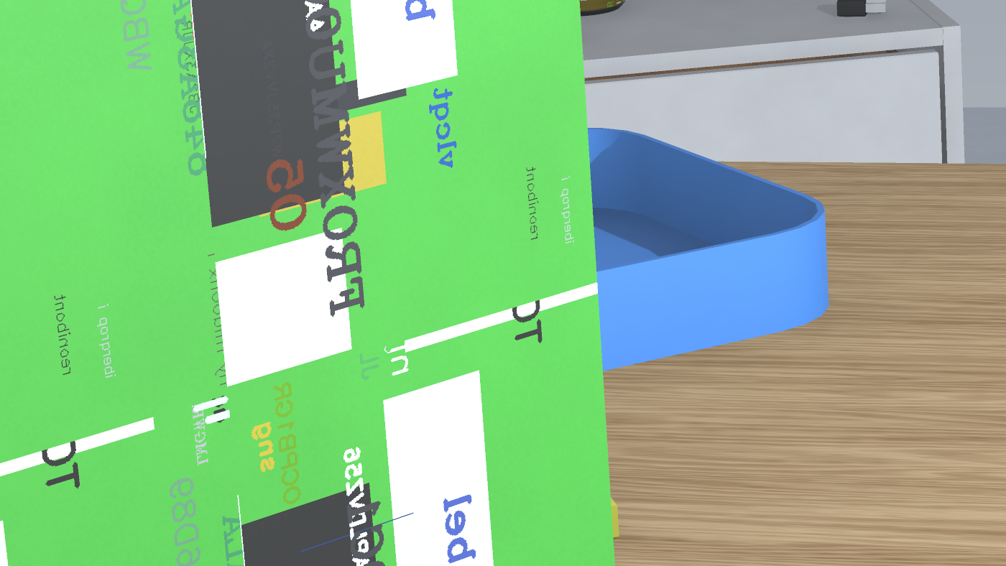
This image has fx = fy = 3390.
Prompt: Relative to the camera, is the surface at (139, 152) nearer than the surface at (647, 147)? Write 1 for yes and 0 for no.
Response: 1

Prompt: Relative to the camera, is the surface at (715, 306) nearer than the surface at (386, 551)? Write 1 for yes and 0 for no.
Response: 0

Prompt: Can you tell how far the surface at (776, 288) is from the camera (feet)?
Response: 4.0 ft

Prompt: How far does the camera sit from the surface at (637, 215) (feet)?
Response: 4.5 ft

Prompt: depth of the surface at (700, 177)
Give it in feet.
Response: 4.3 ft

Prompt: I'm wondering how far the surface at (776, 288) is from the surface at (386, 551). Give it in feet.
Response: 1.9 ft

